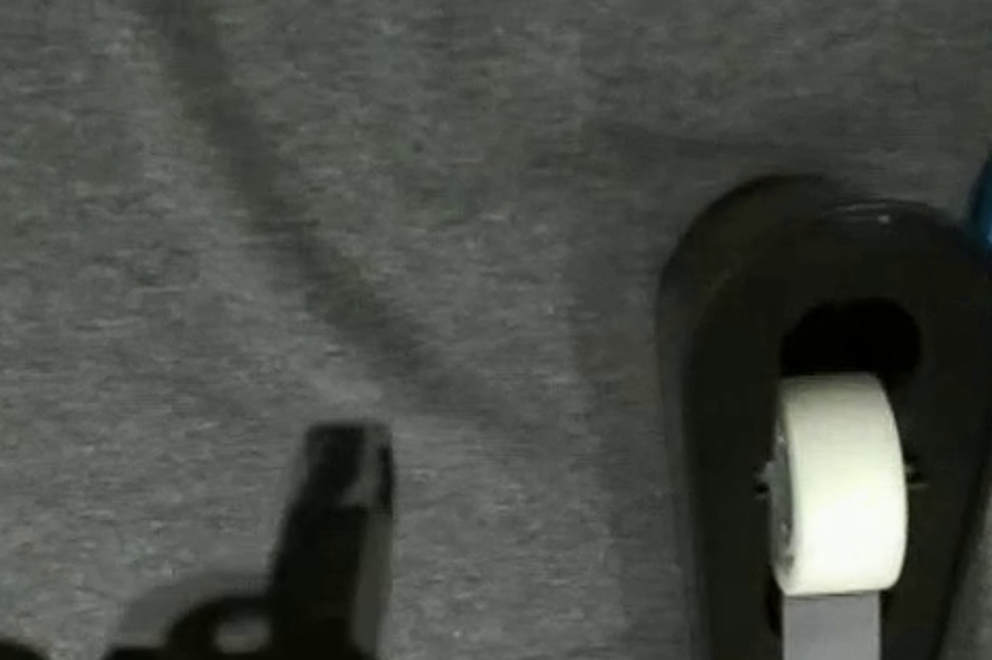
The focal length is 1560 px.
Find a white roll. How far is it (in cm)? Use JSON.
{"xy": [835, 476], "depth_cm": 28.4}
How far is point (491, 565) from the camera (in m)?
0.36
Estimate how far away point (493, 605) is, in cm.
36.0
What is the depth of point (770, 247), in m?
0.27
